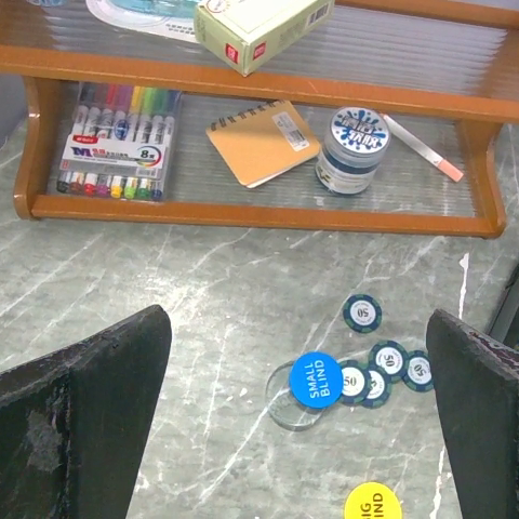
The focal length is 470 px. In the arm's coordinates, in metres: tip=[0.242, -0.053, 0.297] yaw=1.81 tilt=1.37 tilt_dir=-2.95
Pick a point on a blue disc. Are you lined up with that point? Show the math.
Blue disc: at (316, 375)
Going straight down, the gripper lands at: (235, 432)
Gap right in the image ≈ 0.066 m
Gap up in the image ≈ 0.049 m
Image right, in the arm's axes = (cos(yaw), sin(yaw)) = (cos(1.81), sin(1.81)) = (-0.237, 0.972)
Image up, in the arm's axes = (-sin(yaw), cos(yaw)) = (-0.972, -0.237)
Move = gap right * image right + gap up * image up = 0.066 * (-0.237, 0.972) + 0.049 * (-0.972, -0.237) = (-0.063, 0.053) m
Goal = tip + move = (0.242, -0.053) + (-0.063, 0.053) = (0.179, 0.000) m
Distance to move = sqrt((-0.063)^2 + 0.053^2) = 0.082 m
Lined up (within 0.02 m)? 0.082 >= 0.02, so no
